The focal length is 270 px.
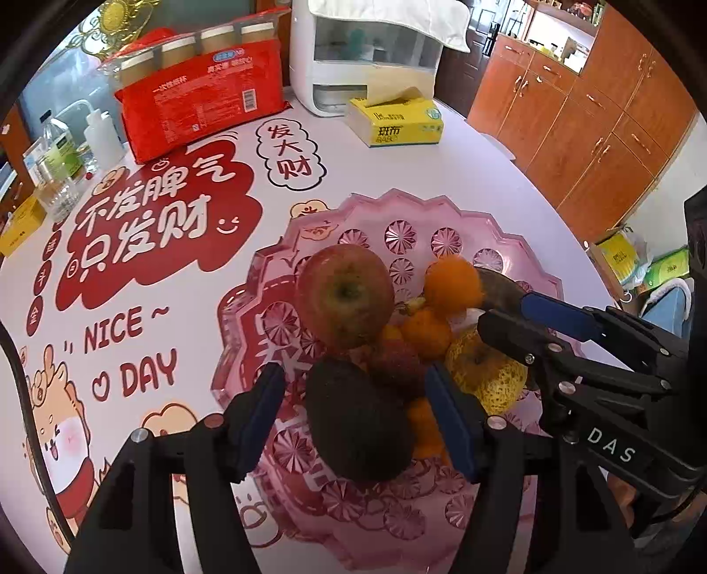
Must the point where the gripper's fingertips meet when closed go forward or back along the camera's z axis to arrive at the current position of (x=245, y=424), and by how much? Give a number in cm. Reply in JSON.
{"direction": "back", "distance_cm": 5.6}

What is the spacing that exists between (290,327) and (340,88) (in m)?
0.395

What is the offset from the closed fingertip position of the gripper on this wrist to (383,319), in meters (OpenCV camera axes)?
(0.020, -0.022, 0.034)

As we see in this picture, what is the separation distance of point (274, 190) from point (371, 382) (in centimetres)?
25.3

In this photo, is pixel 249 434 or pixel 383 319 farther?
pixel 383 319

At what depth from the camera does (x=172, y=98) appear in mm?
253

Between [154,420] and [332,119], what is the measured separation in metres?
0.494

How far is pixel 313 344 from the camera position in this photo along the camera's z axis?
0.623ft

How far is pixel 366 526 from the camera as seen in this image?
115 mm

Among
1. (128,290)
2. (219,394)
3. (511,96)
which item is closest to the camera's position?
(219,394)

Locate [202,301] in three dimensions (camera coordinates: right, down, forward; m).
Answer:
(-0.136, 0.002, 0.222)

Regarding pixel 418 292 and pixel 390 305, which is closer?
pixel 390 305

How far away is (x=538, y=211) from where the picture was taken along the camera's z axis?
34.8 cm

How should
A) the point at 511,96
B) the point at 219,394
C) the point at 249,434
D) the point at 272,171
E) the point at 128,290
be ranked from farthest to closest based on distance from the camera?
the point at 511,96
the point at 272,171
the point at 128,290
the point at 219,394
the point at 249,434

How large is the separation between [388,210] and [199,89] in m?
0.364

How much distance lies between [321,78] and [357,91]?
6.4cm

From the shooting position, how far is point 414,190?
32.2cm

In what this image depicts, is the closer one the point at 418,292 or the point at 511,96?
the point at 418,292

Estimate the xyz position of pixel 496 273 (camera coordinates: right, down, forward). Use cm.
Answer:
(12.0, -2.2, 20.1)

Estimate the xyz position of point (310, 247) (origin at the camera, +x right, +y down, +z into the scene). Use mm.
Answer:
(-30, -37, 191)

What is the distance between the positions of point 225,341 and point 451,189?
0.332m

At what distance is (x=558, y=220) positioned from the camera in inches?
13.73

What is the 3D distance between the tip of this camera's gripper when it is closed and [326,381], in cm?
2.1

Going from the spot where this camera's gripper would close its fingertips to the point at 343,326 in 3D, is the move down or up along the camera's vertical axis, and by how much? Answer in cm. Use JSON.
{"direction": "up", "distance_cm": 1.9}

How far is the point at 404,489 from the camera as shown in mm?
147

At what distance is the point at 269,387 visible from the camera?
0.318 ft

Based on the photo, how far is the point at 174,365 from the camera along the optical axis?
0.192 m
